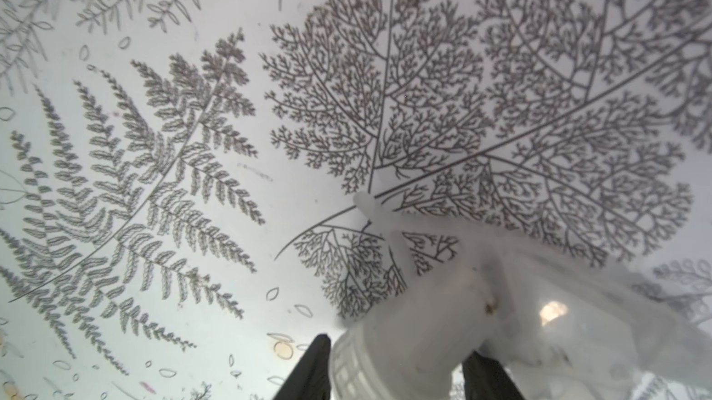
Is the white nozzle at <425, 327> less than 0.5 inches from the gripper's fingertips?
no

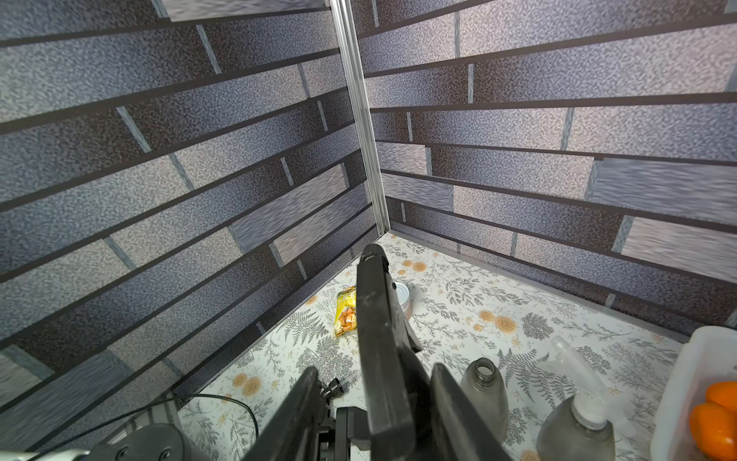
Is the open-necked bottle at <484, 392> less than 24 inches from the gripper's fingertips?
yes

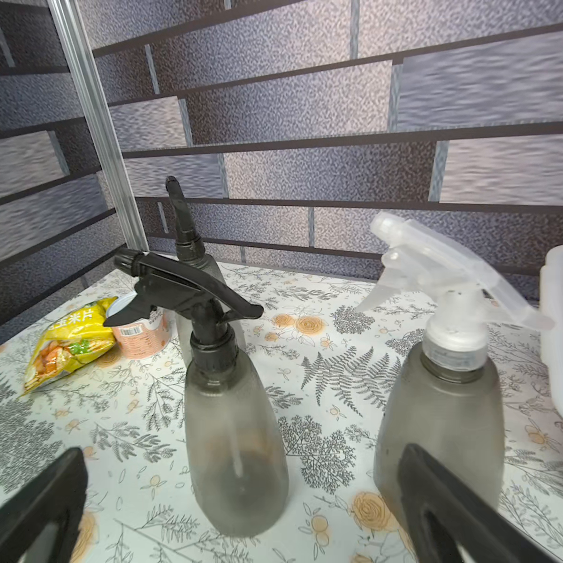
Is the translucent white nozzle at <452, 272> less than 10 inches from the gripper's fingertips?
yes

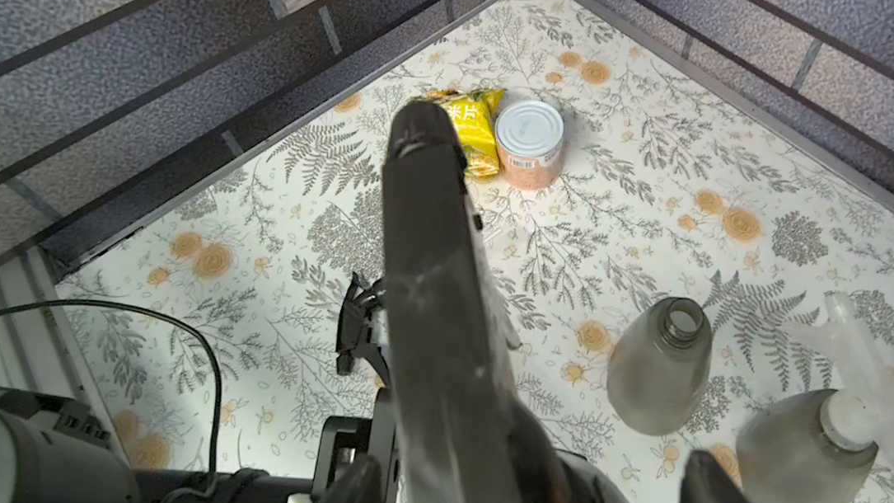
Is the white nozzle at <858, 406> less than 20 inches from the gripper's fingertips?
yes

